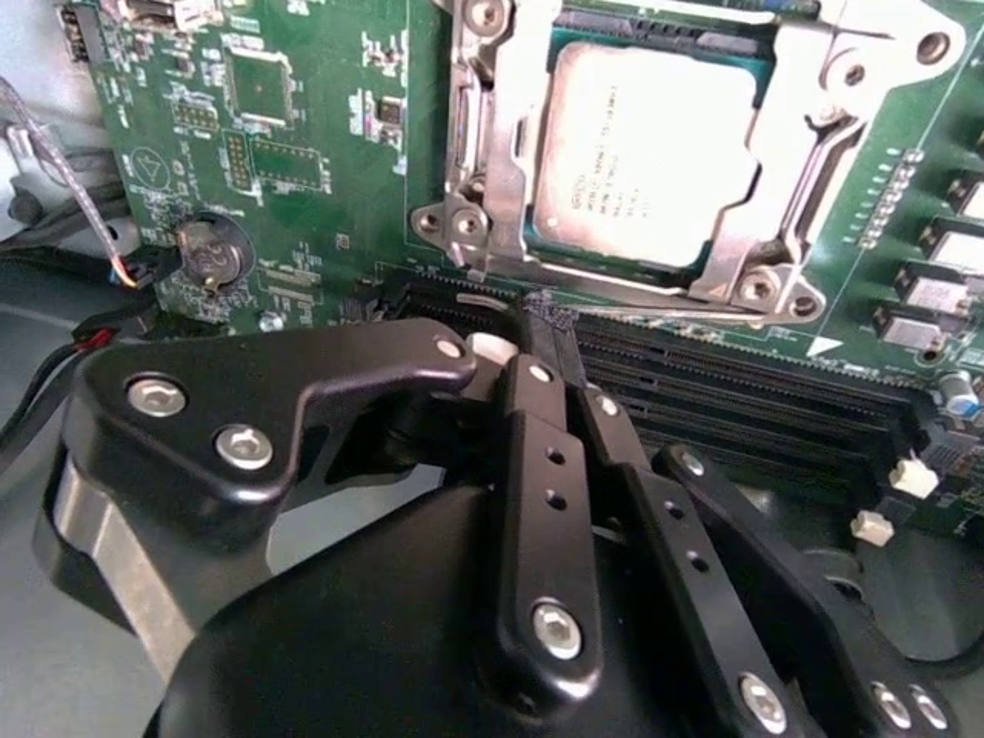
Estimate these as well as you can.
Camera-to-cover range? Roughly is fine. 13 centimeters.
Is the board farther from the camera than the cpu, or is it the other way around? The board.
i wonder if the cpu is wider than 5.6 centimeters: No.
